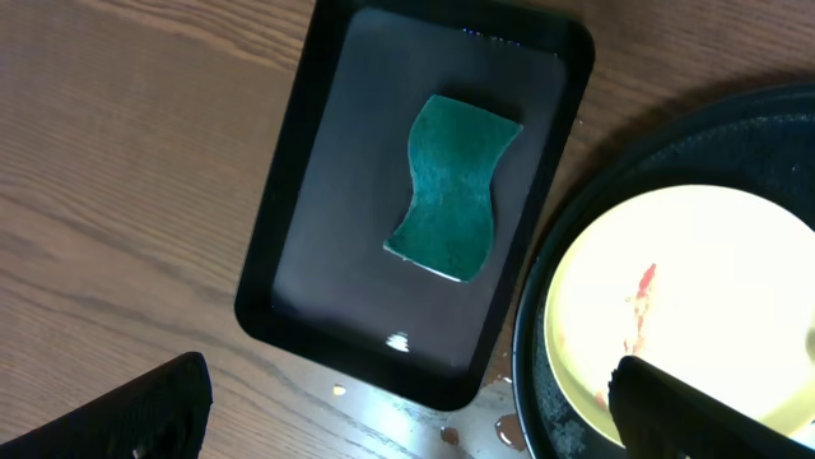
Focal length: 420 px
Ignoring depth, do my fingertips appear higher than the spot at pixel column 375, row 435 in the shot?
Yes.
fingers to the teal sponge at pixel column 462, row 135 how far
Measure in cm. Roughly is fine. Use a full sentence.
The Euclidean distance from the gripper fingertips to the teal sponge is 21 centimeters.
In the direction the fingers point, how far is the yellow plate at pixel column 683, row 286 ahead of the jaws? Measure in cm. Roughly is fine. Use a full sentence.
In the pointing direction, the distance still to close between the jaws and the yellow plate is 17 centimeters.
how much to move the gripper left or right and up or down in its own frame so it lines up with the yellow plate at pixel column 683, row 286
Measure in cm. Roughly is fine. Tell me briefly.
You'd move 19 centimeters right and 9 centimeters down.
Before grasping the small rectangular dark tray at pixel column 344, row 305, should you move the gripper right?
No
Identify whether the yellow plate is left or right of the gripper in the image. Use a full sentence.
Relative to the end effector, the yellow plate falls on the right.
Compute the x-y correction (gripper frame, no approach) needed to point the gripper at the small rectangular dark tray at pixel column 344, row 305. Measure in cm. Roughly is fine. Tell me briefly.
You'd move 5 centimeters left and 13 centimeters down.
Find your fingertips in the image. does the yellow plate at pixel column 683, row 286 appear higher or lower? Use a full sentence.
In the image, the yellow plate at pixel column 683, row 286 appears higher than the fingertips.
